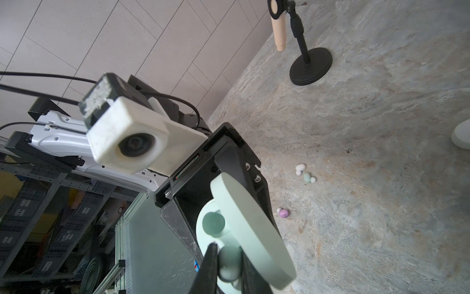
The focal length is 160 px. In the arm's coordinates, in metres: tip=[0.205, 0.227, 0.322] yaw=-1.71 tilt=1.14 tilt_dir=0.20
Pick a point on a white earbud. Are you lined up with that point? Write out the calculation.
White earbud: at (300, 166)
Going straight down, the gripper lands at: (228, 250)
Offset right in the image ≈ -0.003 m
Offset up in the image ≈ 0.181 m
Image right, in the arm's axes = (cos(yaw), sin(yaw)) = (cos(-1.71), sin(-1.71)) = (-0.139, -0.990)
Image up, in the arm's axes = (-sin(yaw), cos(yaw)) = (0.990, -0.139)
Move = offset right * image right + offset up * image up = -0.003 * (-0.139, -0.990) + 0.181 * (0.990, -0.139) = (0.180, -0.022) m
Goal = tip + move = (0.205, 0.227) + (0.180, -0.022) = (0.385, 0.205) m
Distance to move = sqrt(0.180^2 + (-0.022)^2) = 0.181 m
Lined up (within 0.02 m)? 0.181 >= 0.02, so no
